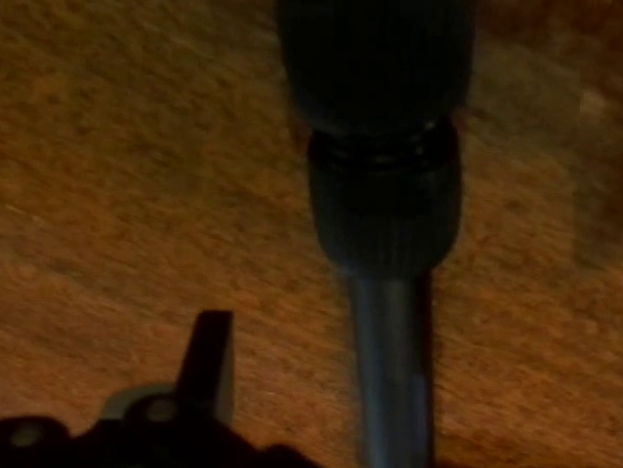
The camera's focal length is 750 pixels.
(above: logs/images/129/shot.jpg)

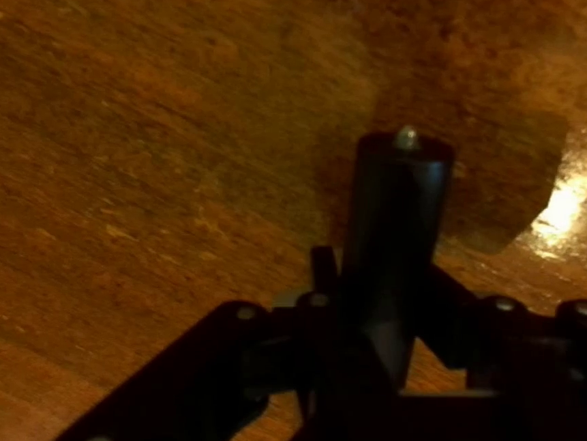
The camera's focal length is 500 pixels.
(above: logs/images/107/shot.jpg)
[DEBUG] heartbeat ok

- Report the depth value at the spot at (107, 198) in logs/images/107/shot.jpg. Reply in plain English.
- I'd say 0.204 m.
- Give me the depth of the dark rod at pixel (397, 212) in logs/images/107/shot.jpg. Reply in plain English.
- Roughly 0.133 m from the viewpoint.
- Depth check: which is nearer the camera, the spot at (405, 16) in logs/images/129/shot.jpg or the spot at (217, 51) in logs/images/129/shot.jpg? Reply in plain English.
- The nearer one is the spot at (405, 16) in logs/images/129/shot.jpg.
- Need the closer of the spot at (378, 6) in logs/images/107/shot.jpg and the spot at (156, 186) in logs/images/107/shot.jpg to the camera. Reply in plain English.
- The spot at (378, 6) in logs/images/107/shot.jpg, by the look of it.
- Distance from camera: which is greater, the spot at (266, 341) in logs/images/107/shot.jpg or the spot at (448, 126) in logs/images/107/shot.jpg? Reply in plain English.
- The spot at (448, 126) in logs/images/107/shot.jpg is deeper.
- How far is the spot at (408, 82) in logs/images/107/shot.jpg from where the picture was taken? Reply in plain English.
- The spot at (408, 82) in logs/images/107/shot.jpg sits about 0.164 m away.
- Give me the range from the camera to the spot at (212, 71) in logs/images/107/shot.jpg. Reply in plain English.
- About 0.176 m from the camera.
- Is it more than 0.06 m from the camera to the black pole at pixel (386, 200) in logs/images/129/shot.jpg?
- Yes
